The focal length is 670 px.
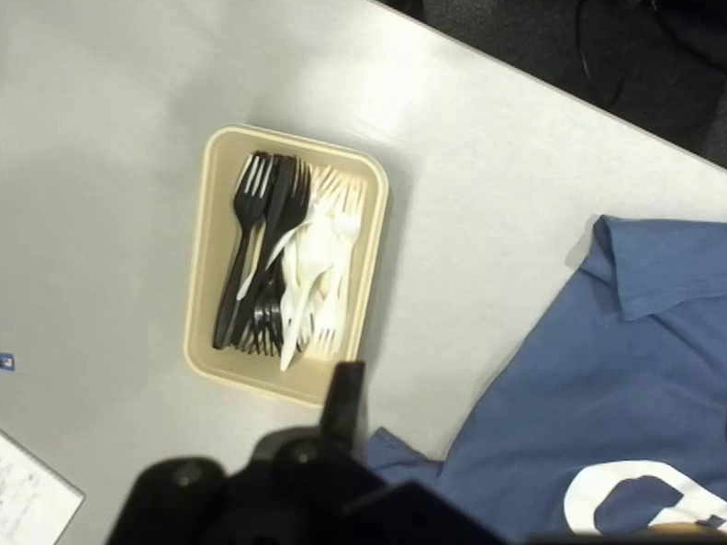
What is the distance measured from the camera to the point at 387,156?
56.5 centimetres

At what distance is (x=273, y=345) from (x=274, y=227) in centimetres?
10.8

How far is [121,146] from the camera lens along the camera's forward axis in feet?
2.072

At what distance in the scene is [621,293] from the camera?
1.642ft

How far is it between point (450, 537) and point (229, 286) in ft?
1.766

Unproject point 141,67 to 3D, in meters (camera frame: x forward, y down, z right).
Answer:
(0.609, -0.178, -0.191)

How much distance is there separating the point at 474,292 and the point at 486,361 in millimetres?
63

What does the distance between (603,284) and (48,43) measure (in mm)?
527

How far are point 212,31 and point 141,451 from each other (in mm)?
414

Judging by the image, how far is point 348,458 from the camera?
11.4cm

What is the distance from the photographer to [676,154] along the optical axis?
0.504 m

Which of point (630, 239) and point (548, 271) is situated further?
point (548, 271)

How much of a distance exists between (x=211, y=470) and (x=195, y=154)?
53.5 centimetres

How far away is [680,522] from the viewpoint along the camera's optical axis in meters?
0.558

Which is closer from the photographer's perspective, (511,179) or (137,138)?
(511,179)

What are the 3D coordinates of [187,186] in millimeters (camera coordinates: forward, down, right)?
(622, -77, -157)

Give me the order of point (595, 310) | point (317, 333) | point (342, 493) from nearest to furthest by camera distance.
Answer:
point (342, 493)
point (595, 310)
point (317, 333)

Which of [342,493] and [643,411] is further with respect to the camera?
[643,411]

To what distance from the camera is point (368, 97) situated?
56.0 cm

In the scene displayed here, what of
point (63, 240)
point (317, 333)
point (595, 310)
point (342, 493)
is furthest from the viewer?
point (63, 240)

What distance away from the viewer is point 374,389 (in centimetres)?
61.5

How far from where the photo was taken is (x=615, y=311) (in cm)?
53.3

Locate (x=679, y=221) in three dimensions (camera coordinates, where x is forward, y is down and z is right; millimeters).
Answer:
(503, -39, 243)
